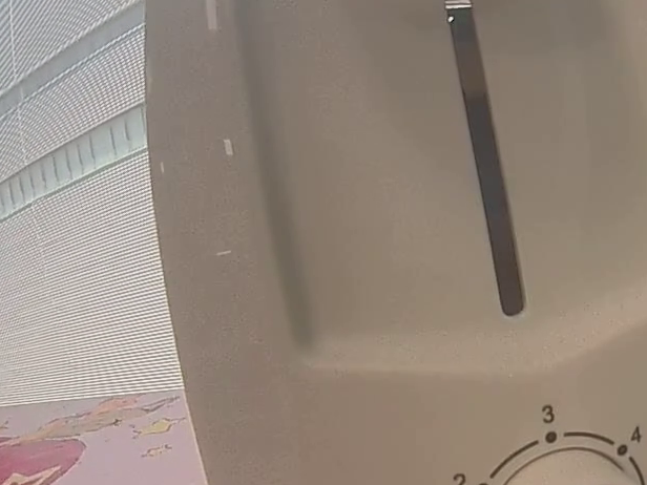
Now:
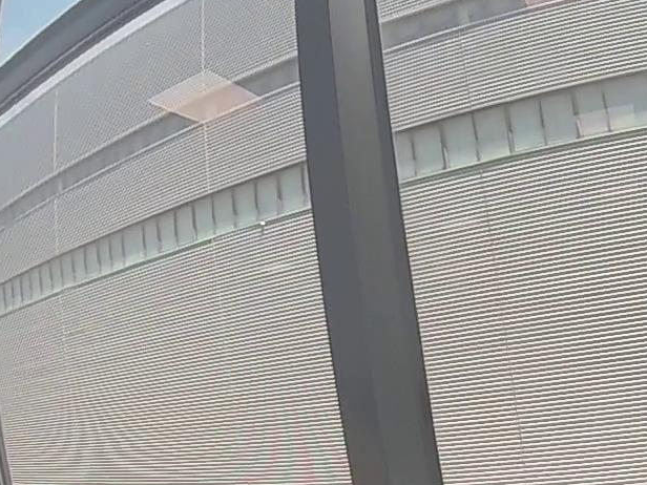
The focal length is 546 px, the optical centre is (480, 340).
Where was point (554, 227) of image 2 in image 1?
out of view
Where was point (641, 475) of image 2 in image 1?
hidden
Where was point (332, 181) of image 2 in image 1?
out of view
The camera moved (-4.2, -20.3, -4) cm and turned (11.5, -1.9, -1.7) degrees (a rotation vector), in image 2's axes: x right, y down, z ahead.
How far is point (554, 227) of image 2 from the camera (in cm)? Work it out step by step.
Same point in image 1: out of view, so can't triangulate
Depth by eye: about 81.7 cm
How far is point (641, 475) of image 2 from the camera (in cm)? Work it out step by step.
Same point in image 1: hidden, so can't triangulate
Depth by eye: about 79.4 cm
